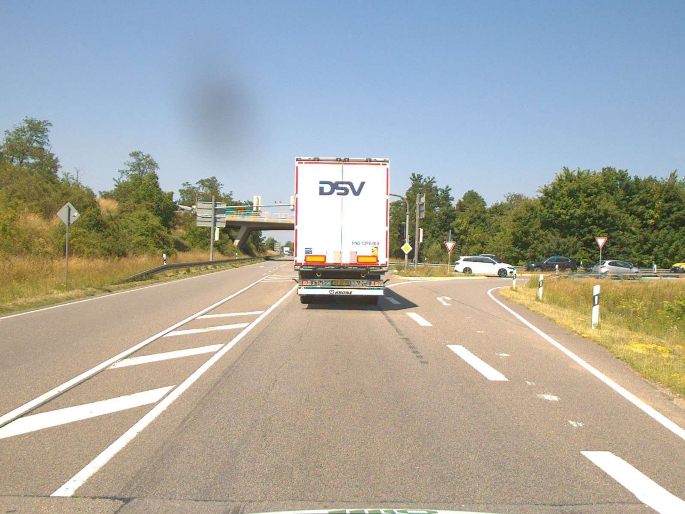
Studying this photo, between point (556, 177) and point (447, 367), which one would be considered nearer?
point (447, 367)

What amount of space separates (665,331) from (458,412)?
10.6 m

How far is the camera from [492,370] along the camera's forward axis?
930cm

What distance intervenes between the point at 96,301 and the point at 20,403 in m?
14.7

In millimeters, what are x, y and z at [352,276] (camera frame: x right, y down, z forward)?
(282, 554, 20457)

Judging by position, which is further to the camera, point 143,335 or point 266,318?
point 266,318

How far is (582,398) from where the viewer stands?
7.52 metres

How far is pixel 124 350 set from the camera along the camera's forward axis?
34.6ft

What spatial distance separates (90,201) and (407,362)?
156ft

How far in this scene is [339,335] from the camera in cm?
1310

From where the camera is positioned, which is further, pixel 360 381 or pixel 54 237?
pixel 54 237

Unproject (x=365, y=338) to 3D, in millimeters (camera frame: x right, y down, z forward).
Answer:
(414, 1406, 12520)

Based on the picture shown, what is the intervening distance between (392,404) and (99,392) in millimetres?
3201

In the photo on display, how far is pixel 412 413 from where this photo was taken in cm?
681

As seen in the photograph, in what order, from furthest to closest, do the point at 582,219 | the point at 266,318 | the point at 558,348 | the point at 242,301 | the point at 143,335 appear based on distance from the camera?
the point at 582,219 → the point at 242,301 → the point at 266,318 → the point at 143,335 → the point at 558,348

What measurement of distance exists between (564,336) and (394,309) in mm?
6195

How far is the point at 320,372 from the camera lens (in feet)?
29.4

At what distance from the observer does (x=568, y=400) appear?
24.4 feet

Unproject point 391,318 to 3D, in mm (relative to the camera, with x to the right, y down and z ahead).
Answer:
(1192, 1396, 16661)

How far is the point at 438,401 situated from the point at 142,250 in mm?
47069

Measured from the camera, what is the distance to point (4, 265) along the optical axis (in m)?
28.2

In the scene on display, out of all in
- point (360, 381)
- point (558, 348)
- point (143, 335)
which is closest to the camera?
point (360, 381)

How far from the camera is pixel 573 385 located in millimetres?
8375
